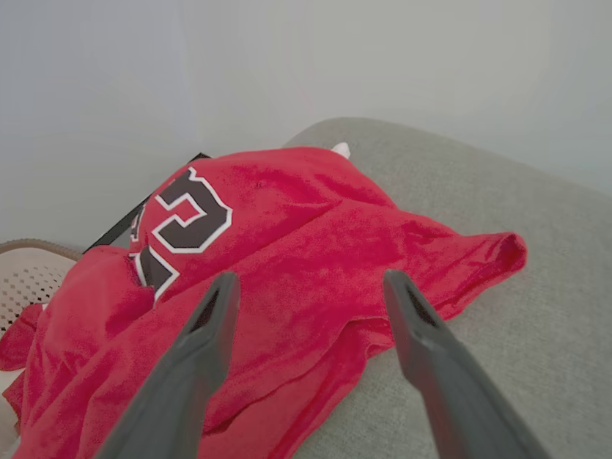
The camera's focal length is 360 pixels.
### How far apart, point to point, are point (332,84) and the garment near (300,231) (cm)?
approx 37.9 cm

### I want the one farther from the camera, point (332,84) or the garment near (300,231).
I think point (332,84).

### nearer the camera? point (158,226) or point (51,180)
Point (158,226), by the look of it.

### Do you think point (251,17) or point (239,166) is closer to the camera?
Pretty sure it's point (239,166).

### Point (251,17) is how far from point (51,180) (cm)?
That's roughly 37.2 cm.

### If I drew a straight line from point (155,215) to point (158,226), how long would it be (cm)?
It's about 0.9 cm.

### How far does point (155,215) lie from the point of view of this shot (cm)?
Roughly 21.9 cm from the viewpoint.

